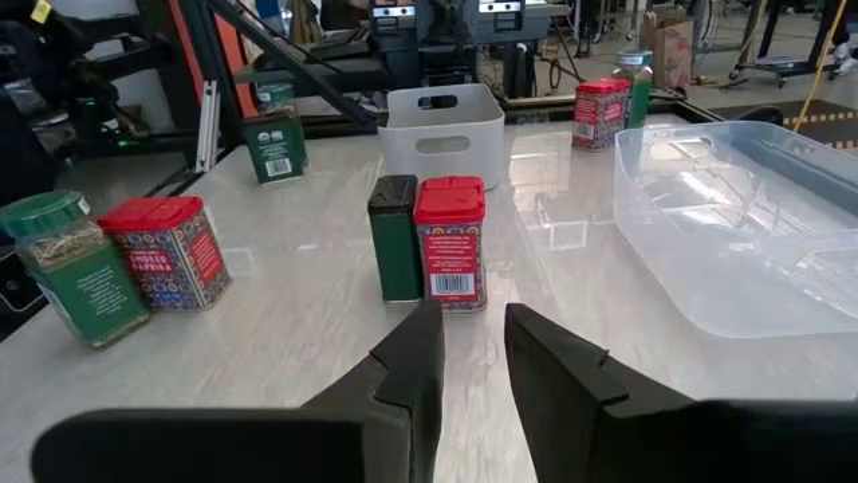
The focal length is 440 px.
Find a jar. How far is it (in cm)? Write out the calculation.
Location: (63, 247)
Opposite edges: (31, 196), (119, 336)
Size in pixels = sqrt((119 - 31)**2 + (336 - 196)**2) = 165 px
Real size ~ 11.0 cm
Depth = focal length * real size / size in pixels = 440 * 11.0 / 165 = 29.3 cm
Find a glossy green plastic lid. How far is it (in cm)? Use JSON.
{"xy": [40, 213], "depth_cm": 26.6}
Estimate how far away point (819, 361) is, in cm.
25.7
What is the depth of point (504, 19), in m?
0.511
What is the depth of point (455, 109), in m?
0.623
